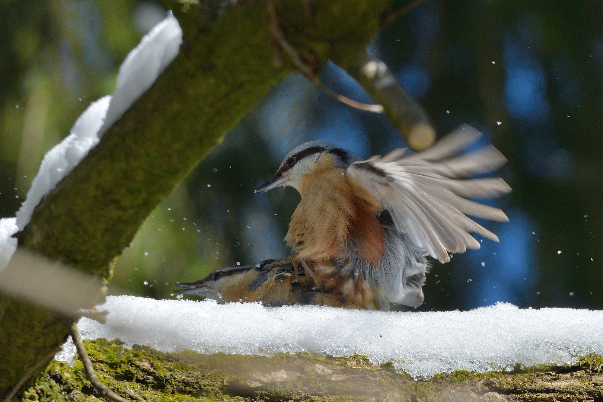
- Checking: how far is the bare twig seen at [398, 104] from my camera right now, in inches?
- It's about 10.6 inches away.
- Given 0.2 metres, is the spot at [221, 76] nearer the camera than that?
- Nope
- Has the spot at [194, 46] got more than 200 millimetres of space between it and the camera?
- Yep
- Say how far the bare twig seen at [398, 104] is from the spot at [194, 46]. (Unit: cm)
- Straight line: 9.5 centimetres.
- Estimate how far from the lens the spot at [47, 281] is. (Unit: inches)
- That's 12.2 inches.
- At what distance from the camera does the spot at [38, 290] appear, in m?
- It's 0.312 metres away.
